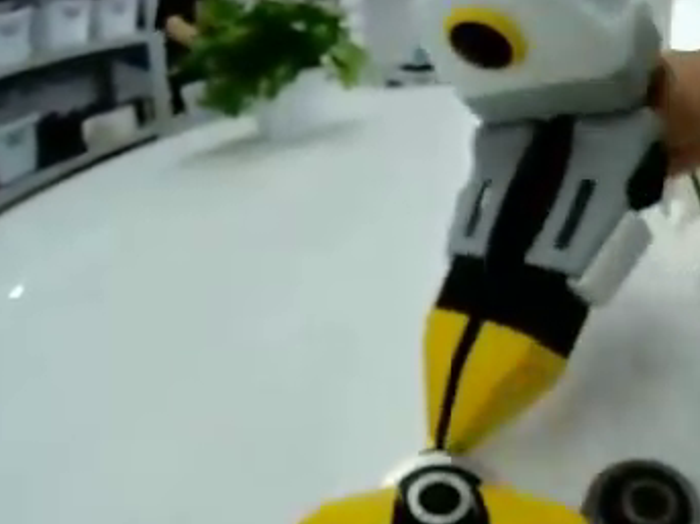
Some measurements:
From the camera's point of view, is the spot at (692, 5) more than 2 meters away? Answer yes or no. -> Yes
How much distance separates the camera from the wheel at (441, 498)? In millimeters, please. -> It's roughly 114 millimeters from the lens.
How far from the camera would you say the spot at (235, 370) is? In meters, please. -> Around 0.214 meters.
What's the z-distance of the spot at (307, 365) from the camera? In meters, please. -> It's 0.210 meters away.
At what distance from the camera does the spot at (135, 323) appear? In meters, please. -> About 0.268 meters from the camera.
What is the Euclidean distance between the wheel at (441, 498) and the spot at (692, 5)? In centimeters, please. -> Roughly 544.8 centimeters in a straight line.
